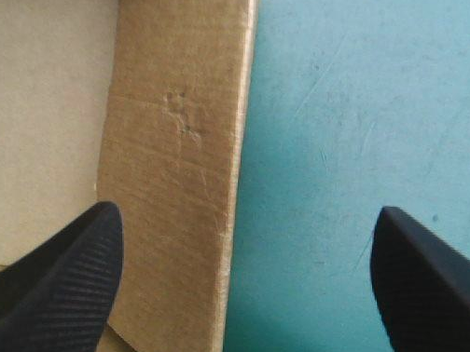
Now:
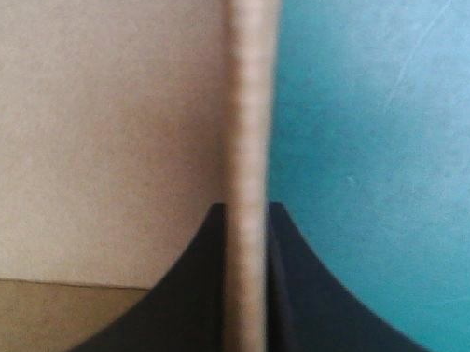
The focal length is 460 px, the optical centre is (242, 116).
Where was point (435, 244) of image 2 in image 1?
[314, 242]
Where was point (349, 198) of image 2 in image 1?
[263, 218]
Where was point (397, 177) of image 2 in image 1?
[288, 203]
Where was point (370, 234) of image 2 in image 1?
[277, 239]
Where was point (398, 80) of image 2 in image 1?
[281, 148]
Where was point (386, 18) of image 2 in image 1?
[270, 116]
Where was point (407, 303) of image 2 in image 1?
[304, 282]
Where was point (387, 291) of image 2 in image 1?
[291, 275]
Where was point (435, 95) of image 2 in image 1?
[301, 154]
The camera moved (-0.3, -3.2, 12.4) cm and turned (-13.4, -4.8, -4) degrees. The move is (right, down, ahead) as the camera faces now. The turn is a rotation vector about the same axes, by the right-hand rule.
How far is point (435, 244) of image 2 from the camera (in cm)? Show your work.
Match in image 1: (314, 242)
Lens distortion: small
Corrected for the turn = (314, 242) rotated by (13.4, 4.8, 4) degrees = (346, 138)
Disparity in y = 138 − 244 = -106 px
Pixels from centre = 138 − 116 = 22 px
Depth = (focal length × move down − pixels from centre × move ahead) ÷ disparity = (460 × (-3.2) − 22 × 12.4) ÷ (-106) = (-1472 − 272.8) ÷ (-106) = -1744.8 ÷ (-106) = 16.5 cm
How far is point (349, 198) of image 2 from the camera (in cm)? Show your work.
Match in image 1: (263, 218)
Lens distortion: small
Corrected for the turn = (263, 218) rotated by (13.4, 4.8, 4) degrees = (298, 112)
Disparity in y = 112 − 198 = -86 px
Pixels from centre = 112 − 116 = -4 px
Depth = (focal length × move down − pixels from centre × move ahead) ÷ disparity = (460 × (-3.2) − (-4) × 12.4) ÷ (-86) = (-1472 − (-49.6)) ÷ (-86) = -1422.4 ÷ (-86) = 16.5 cm
